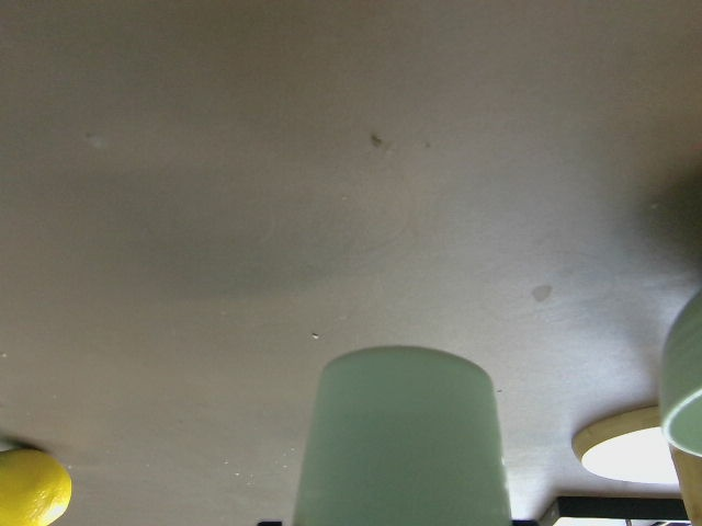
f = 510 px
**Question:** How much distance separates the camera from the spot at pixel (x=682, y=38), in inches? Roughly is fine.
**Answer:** 5

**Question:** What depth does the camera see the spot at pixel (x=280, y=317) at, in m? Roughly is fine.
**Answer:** 0.26

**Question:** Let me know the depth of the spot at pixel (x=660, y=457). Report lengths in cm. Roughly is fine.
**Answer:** 37

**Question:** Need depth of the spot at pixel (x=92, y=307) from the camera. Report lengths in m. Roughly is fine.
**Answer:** 0.26

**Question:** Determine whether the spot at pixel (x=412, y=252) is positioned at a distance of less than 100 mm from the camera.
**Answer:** Nope.

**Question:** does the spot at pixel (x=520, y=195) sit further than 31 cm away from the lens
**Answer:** Nope.

